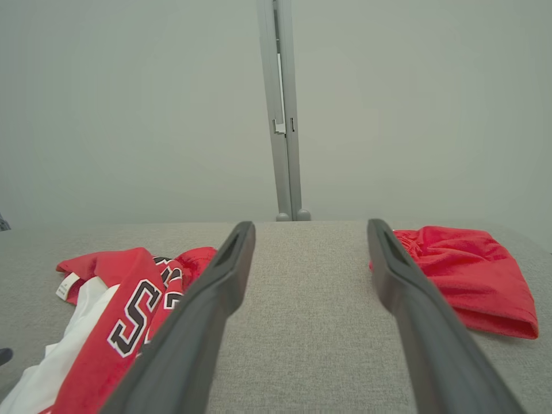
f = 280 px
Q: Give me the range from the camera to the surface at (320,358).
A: 24.1 centimetres
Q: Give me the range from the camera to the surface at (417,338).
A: 6.0 centimetres
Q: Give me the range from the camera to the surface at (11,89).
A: 76.5 centimetres
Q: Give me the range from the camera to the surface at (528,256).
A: 35.4 centimetres
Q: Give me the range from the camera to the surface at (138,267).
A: 27.3 centimetres
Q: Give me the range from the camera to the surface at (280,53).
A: 64.1 centimetres
